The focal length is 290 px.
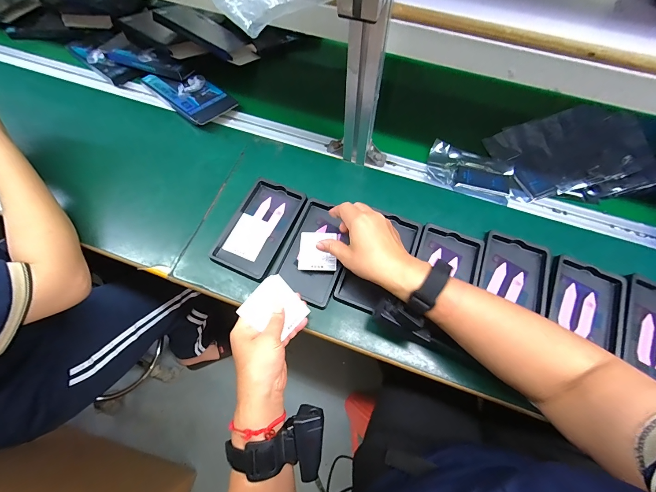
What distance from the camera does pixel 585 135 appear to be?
531 millimetres

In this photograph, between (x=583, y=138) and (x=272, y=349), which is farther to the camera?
(x=583, y=138)

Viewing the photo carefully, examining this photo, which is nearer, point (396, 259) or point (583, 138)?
point (396, 259)

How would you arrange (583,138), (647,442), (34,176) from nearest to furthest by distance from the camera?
1. (647,442)
2. (34,176)
3. (583,138)

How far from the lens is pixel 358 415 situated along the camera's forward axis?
861 millimetres

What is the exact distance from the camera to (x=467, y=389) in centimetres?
38.4

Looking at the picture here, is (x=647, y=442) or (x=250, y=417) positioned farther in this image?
(x=250, y=417)

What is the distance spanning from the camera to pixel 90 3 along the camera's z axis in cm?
60.9

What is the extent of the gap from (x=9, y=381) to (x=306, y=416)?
54.5 centimetres

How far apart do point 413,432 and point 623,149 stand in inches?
23.47

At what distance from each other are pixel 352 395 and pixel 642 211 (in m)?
0.839

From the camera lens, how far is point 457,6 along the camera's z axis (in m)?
0.487

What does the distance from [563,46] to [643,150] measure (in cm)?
34.0

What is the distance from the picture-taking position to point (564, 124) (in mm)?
533

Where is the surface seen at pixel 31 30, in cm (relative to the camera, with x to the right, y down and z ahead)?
(-63.9, -46.5, 62.5)

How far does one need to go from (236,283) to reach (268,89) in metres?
0.464

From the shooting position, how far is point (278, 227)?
0.471m

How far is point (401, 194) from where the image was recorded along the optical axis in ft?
1.656

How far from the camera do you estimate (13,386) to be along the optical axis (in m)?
0.503

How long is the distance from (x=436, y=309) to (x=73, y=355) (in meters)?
0.685

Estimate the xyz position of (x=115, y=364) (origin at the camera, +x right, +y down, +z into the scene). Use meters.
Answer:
(-0.461, 0.257, 0.635)

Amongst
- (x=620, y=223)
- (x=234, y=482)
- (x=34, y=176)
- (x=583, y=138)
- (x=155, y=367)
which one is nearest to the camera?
(x=234, y=482)

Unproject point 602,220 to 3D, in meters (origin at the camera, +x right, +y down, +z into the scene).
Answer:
(0.452, -0.043, 0.488)
